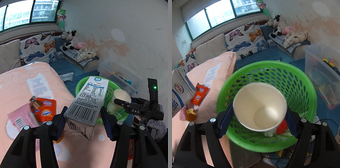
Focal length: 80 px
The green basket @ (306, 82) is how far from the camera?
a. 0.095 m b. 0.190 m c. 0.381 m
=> b.
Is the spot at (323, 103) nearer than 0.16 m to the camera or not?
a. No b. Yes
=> a.
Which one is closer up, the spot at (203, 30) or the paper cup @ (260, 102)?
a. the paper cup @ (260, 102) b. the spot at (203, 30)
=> a.
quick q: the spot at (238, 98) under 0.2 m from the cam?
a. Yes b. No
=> a.
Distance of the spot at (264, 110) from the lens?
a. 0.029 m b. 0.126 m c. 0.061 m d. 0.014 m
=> b.
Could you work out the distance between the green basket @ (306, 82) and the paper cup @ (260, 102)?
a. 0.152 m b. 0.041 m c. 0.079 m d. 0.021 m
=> a.
